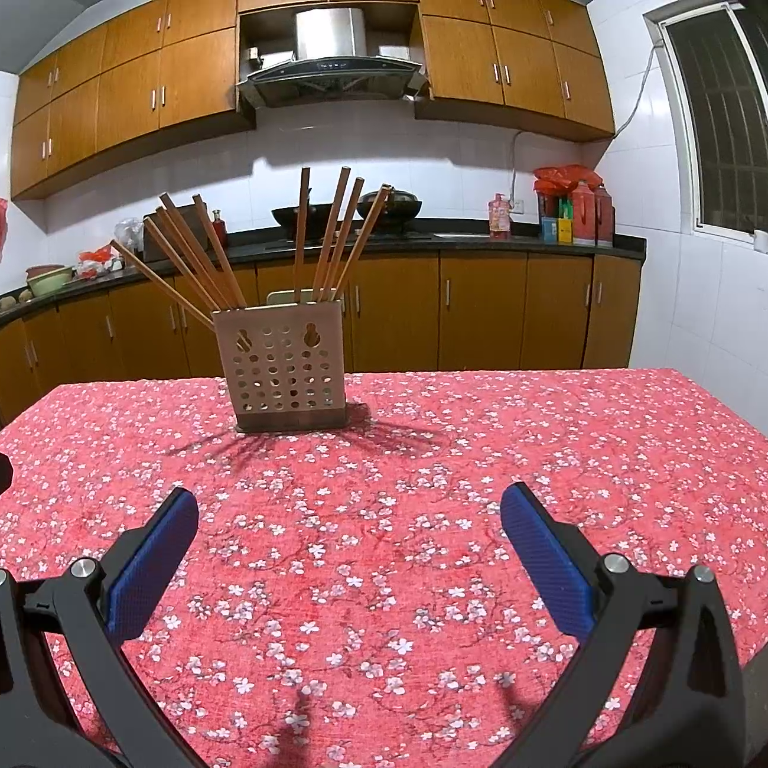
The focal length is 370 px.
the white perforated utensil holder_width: 0.128 metres
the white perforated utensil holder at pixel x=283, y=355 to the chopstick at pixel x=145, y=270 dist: 0.168 metres
